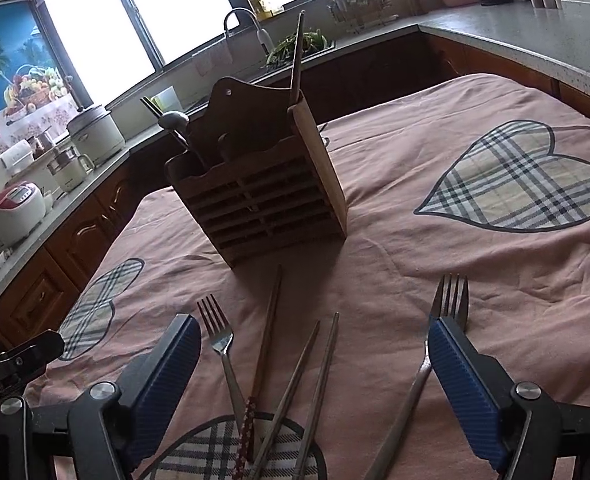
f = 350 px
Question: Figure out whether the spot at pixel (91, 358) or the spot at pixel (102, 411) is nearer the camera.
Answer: The spot at pixel (102, 411) sits closer.

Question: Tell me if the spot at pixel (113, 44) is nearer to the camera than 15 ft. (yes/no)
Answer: yes

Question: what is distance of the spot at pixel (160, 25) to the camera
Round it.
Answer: Estimated at 6 ft.

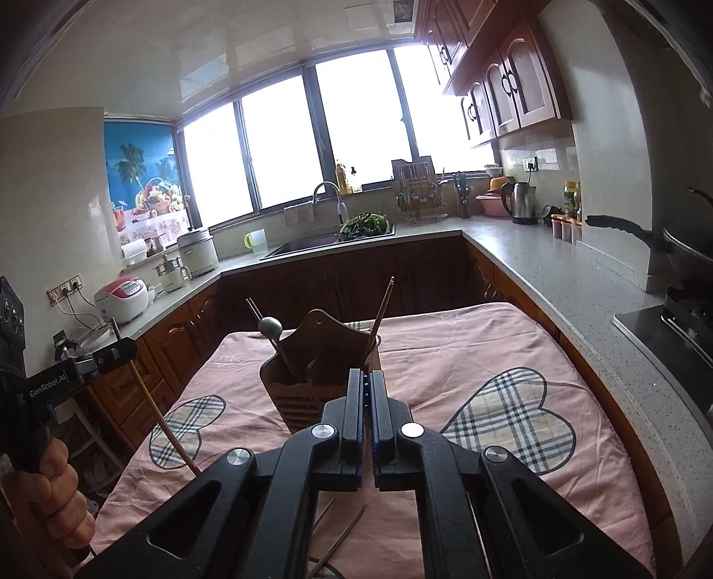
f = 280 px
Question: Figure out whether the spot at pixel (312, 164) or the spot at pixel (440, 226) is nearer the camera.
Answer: The spot at pixel (440, 226) sits closer.

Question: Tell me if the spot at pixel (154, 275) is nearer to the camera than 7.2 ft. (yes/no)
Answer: yes

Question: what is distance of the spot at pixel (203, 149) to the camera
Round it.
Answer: Estimated at 6 ft.

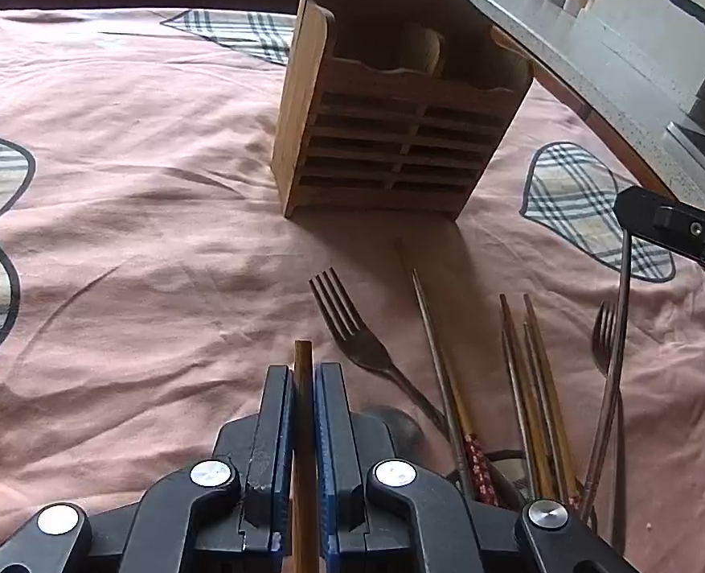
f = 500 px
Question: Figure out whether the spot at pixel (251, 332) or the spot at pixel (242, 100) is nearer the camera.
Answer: The spot at pixel (251, 332) sits closer.

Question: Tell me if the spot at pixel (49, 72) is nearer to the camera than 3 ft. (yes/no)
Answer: yes

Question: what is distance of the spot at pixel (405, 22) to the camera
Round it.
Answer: Estimated at 1 ft.

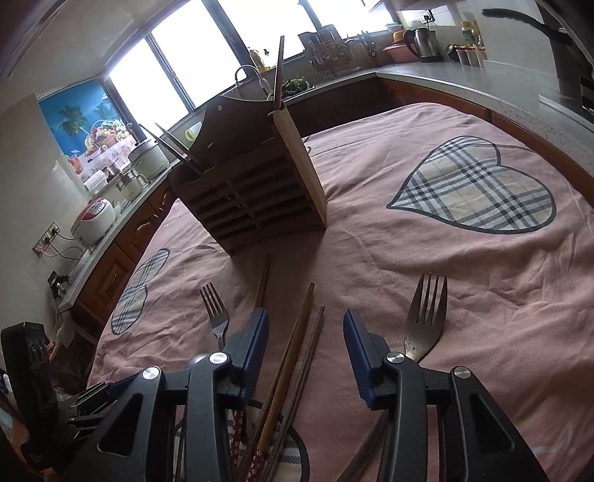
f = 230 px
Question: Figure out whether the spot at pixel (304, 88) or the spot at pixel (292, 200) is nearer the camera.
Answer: The spot at pixel (292, 200) sits closer.

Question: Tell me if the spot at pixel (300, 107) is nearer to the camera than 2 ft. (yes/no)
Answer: no

